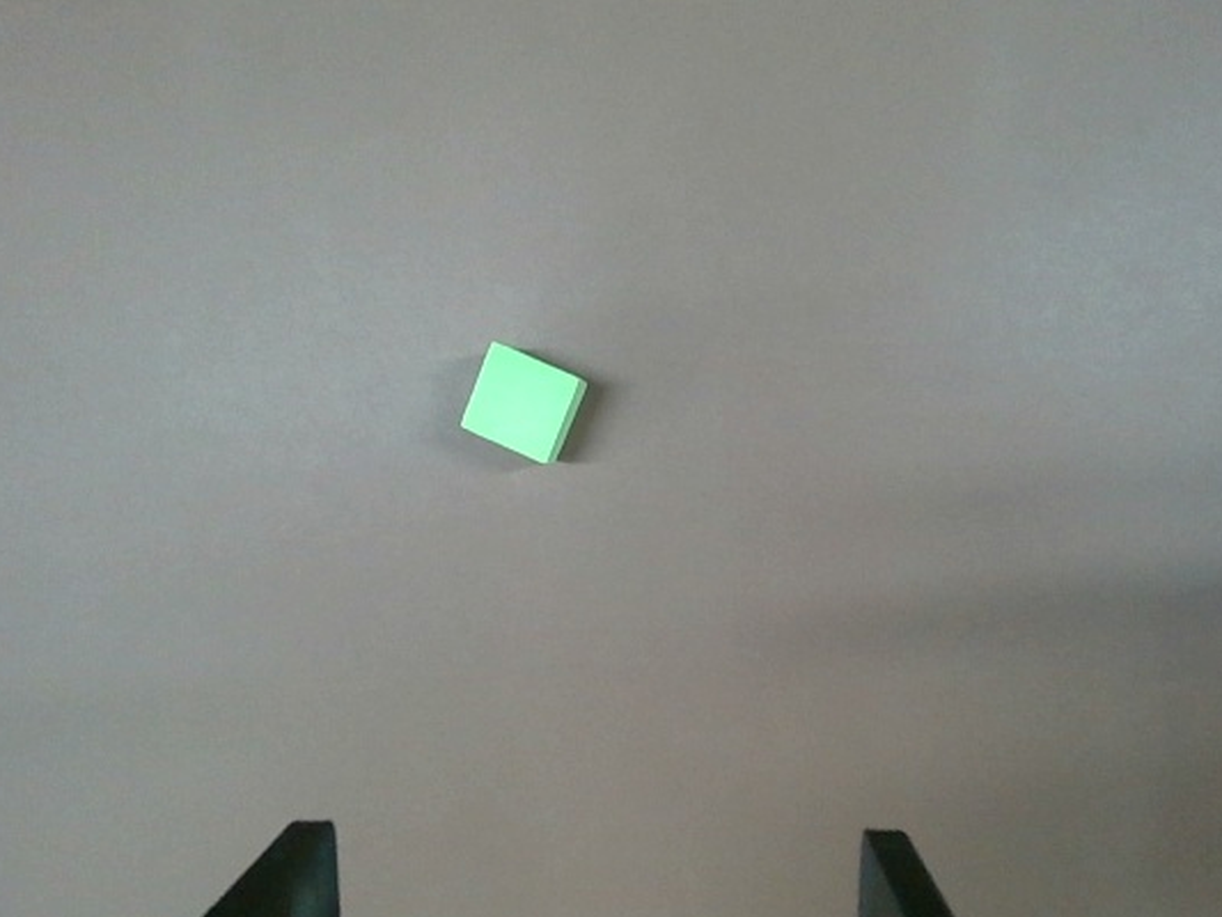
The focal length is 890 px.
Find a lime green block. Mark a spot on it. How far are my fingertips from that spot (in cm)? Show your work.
Where the fingertips would meet: at (600, 875), depth ≈ 16.4 cm
Lime green block: at (523, 402), depth ≈ 56.9 cm
Forward = object depth − fingertip depth = 56.9 − 16.4 = 40.5 cm
Right of the fingertips ≈ -7.4 cm
Down from the fingertips ≈ -15.0 cm
Total distance = √(forward² + right² + down²) = √(40.5² + (-7.4)² + (-15.0)²) = 43.8 cm
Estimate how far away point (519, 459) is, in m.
0.63
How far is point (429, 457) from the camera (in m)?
0.63
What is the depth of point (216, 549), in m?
0.64
